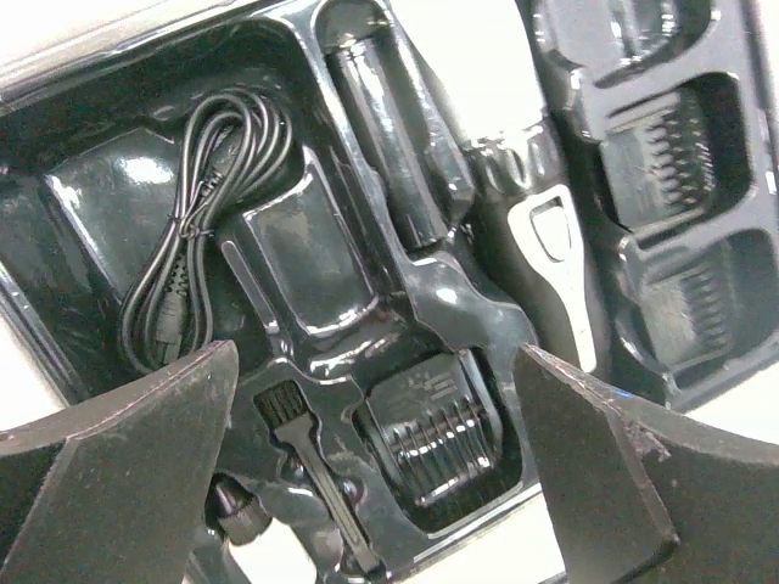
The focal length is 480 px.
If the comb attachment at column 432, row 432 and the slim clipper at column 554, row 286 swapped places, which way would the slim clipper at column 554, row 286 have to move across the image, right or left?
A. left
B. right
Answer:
A
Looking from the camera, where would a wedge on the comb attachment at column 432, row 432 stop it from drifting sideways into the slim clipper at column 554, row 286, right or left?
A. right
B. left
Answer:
A
